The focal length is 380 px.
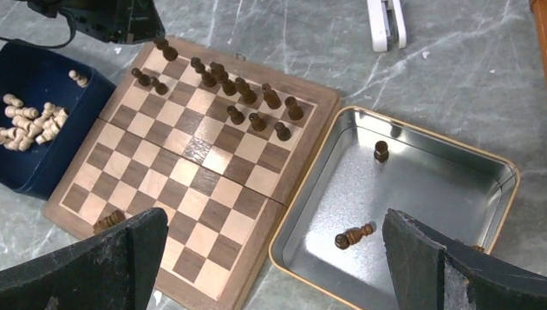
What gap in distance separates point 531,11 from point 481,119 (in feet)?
0.47

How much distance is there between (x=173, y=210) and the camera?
0.44 meters

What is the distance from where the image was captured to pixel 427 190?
1.286 ft

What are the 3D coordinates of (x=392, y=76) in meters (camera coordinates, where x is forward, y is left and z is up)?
(0.452, -0.143, 0.094)

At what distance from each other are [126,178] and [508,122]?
44.7 cm

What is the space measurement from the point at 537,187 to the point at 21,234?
2.073 ft

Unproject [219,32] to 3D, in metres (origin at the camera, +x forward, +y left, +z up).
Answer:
(0.544, 0.075, 0.173)

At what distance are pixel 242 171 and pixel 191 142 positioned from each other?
0.259 feet

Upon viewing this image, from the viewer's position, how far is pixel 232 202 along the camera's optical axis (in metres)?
0.42

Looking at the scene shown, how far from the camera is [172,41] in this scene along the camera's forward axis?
0.53 meters

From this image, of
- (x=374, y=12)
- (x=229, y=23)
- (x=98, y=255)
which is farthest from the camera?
(x=229, y=23)

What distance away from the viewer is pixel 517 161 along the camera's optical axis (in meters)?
0.38

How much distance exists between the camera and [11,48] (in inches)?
22.33

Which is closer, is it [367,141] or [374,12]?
[367,141]

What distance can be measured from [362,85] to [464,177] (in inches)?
6.24

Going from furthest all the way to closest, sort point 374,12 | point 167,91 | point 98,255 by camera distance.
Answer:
point 167,91, point 374,12, point 98,255

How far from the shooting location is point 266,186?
41.8cm

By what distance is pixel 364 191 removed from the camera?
1.342ft

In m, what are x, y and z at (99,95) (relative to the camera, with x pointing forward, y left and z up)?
(0.509, 0.230, 0.077)

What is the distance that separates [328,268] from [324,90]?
7.91 inches

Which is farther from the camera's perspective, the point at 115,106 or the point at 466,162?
the point at 115,106

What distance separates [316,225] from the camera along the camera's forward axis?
16.13 inches

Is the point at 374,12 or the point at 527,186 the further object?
the point at 374,12
